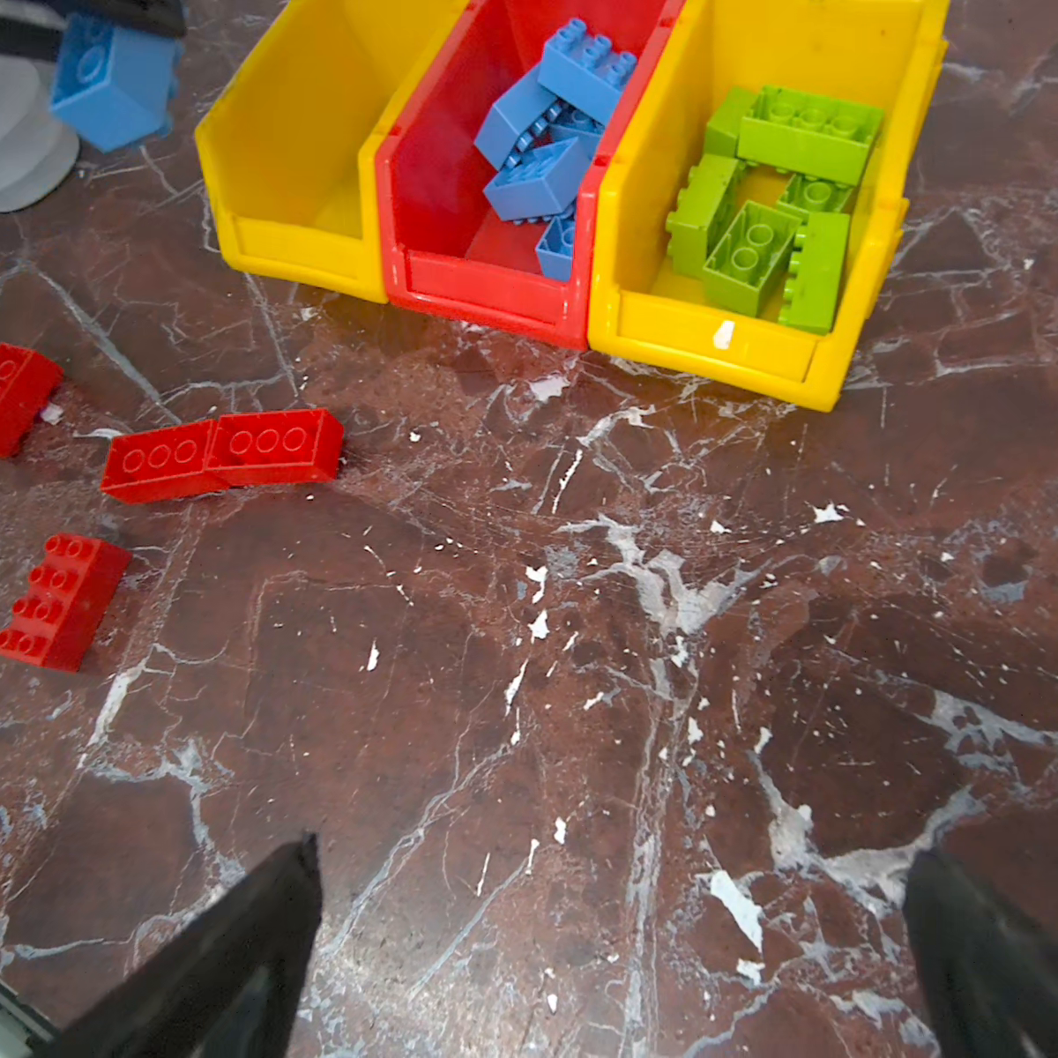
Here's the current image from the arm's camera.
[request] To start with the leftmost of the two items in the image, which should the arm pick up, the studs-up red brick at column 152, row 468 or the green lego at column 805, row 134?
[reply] the studs-up red brick
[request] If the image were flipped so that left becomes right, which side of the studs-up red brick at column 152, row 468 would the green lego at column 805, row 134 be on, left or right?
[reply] left
